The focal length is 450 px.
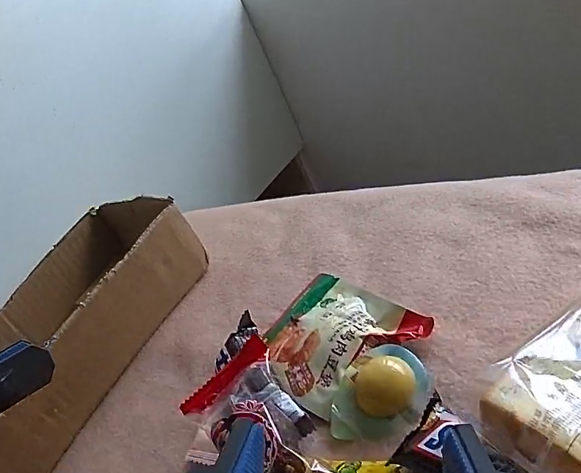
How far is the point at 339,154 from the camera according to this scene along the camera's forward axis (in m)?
0.86

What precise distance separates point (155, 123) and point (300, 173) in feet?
1.22

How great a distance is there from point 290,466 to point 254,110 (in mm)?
688

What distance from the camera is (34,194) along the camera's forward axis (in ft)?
1.53

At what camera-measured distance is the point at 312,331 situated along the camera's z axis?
0.24 metres

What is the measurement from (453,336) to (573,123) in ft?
1.84

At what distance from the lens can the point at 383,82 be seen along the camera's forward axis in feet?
2.36

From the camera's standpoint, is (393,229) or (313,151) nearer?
(393,229)

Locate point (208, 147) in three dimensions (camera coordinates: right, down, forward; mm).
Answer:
(-129, -140, 692)

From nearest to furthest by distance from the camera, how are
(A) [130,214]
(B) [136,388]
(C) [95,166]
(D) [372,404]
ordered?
1. (D) [372,404]
2. (B) [136,388]
3. (A) [130,214]
4. (C) [95,166]

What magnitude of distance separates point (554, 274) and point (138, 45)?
59.0 cm

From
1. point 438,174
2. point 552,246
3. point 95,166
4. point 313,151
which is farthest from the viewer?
point 313,151

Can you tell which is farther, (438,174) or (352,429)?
(438,174)

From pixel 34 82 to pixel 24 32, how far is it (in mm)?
68

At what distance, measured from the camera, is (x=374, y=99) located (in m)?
0.75

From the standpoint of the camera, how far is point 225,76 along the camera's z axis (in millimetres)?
720

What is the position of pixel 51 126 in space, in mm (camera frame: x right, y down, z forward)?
(-288, -142, 483)

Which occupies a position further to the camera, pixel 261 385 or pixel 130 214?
pixel 130 214

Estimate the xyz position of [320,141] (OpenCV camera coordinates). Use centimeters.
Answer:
(5.5, -18.4, 86.0)

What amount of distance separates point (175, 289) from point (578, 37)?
61.0 cm

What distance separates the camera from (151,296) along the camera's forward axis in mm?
322

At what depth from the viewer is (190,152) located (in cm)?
66.5

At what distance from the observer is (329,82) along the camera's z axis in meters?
0.77
